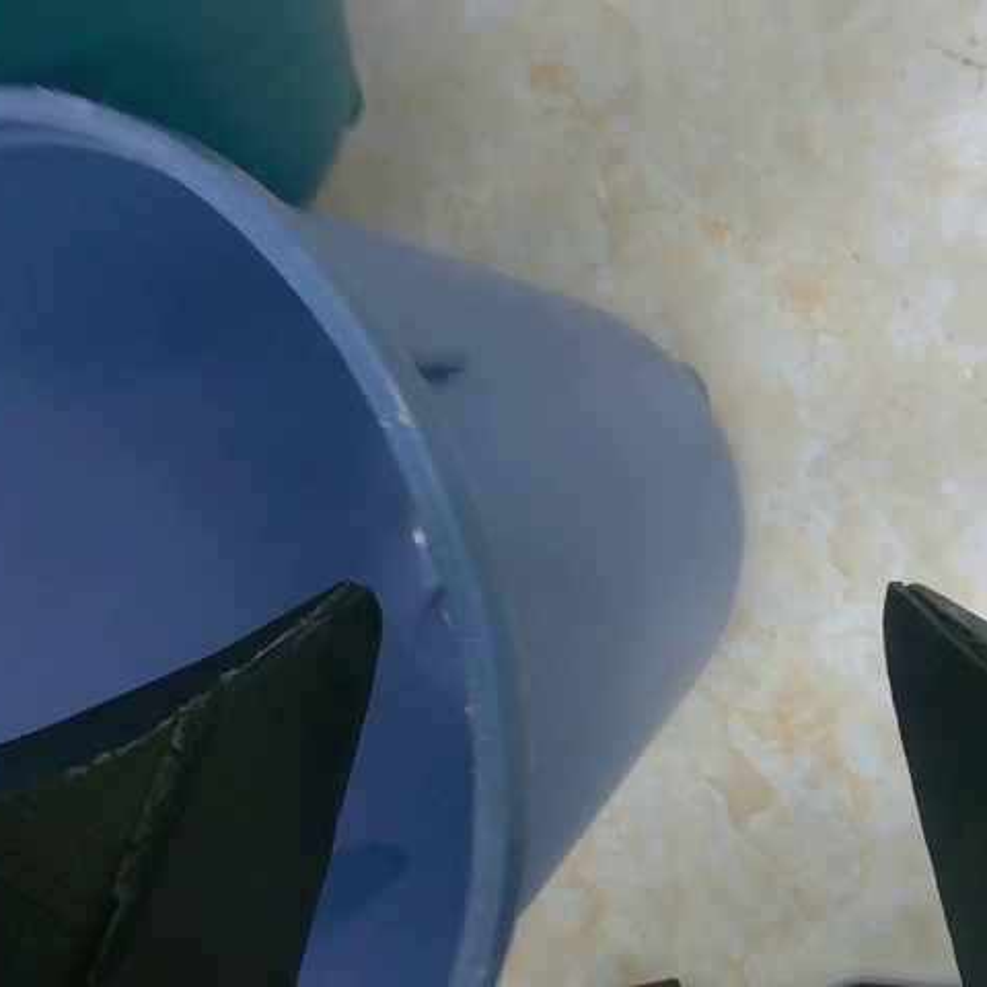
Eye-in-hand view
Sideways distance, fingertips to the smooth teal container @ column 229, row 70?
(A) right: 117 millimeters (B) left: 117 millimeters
B
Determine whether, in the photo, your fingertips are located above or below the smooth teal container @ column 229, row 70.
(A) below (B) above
A
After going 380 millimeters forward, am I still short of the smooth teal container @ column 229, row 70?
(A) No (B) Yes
A
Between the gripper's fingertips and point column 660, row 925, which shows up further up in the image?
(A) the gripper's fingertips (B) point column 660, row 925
A
